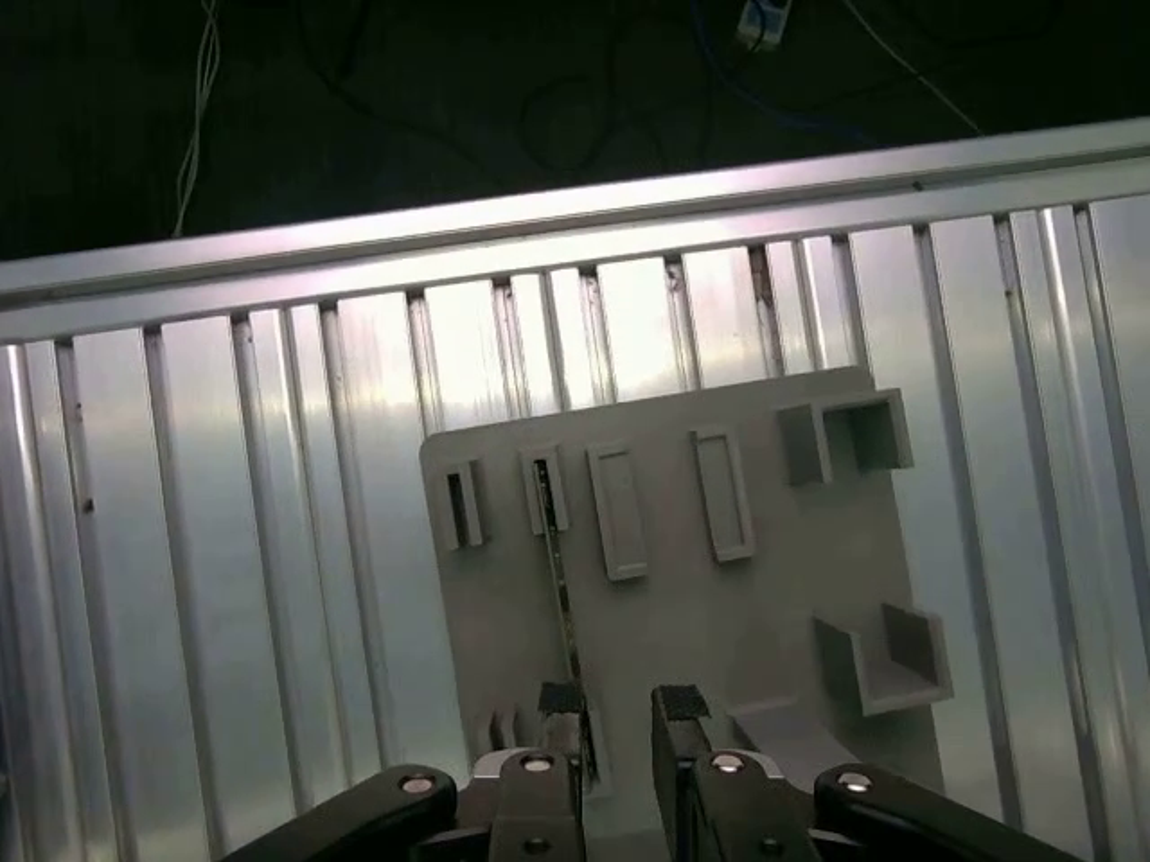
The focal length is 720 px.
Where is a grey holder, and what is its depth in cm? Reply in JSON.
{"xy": [892, 674], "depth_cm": 30.0}
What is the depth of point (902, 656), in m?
0.305
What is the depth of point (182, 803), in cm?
31.1
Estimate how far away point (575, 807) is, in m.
0.100
